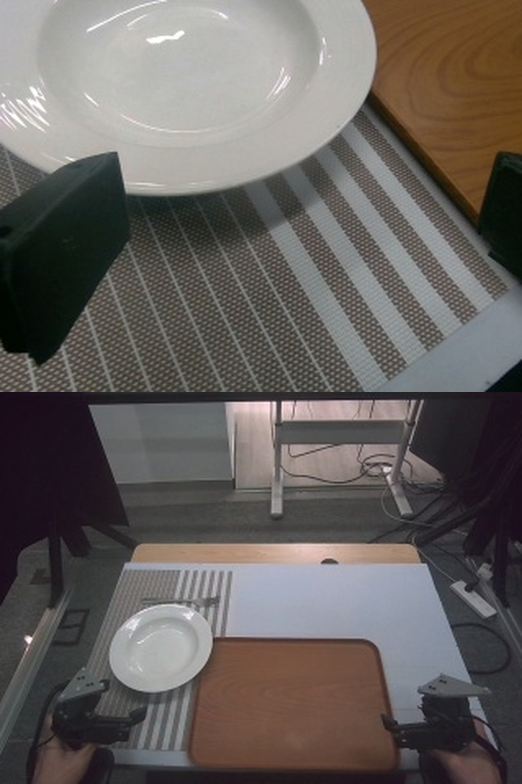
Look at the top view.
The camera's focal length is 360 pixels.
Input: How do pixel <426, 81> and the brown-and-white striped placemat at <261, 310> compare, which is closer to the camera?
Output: Looks like the brown-and-white striped placemat at <261, 310>.
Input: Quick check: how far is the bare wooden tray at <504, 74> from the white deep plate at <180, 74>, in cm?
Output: Close to 21.6cm.
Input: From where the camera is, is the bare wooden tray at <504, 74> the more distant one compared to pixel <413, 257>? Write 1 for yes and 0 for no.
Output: 1
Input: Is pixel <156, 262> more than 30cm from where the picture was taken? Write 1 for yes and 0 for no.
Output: 0
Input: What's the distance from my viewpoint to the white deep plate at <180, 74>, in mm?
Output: Its depth is about 214mm.
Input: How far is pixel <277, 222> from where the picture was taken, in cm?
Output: About 17.9cm.
